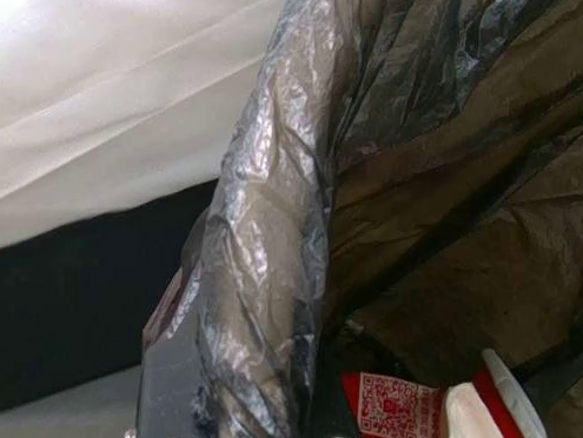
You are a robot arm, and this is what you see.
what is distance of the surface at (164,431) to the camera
102 millimeters
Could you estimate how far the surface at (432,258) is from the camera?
221 millimeters
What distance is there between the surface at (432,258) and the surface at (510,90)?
55 millimeters
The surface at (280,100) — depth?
107 millimeters
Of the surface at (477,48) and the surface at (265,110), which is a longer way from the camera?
The surface at (477,48)
